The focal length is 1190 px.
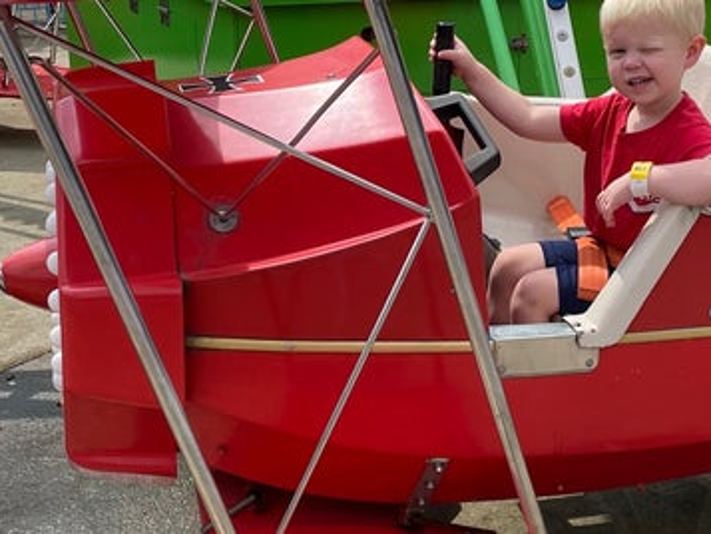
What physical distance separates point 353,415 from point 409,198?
13.1 inches

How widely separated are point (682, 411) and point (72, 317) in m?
0.96

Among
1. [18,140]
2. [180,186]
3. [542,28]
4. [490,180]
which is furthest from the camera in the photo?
[18,140]

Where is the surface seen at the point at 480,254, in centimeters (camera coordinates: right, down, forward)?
(18, -2, 174)

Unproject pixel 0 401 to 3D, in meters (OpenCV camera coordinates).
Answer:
(-0.89, 0.34, 3.09)

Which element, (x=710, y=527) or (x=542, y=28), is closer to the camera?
(x=710, y=527)

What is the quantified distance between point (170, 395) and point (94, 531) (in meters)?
1.09

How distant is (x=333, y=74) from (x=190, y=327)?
55 centimetres

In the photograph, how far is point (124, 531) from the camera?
241 cm

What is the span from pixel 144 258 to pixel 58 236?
117mm

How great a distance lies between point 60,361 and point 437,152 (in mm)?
602

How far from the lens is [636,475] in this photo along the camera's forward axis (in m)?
1.98

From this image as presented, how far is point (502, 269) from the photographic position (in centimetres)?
211

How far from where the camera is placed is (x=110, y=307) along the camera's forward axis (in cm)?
161

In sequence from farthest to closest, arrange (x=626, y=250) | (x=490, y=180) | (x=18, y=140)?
(x=18, y=140)
(x=490, y=180)
(x=626, y=250)

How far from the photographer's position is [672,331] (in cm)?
185

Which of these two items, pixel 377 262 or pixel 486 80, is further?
pixel 486 80

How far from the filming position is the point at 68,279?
1618 mm

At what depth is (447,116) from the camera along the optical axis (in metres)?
2.23

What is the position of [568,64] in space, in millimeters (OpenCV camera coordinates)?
(624, -594, 3457)

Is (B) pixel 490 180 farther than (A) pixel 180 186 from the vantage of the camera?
Yes

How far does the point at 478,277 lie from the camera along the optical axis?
175cm

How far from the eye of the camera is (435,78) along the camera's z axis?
218cm
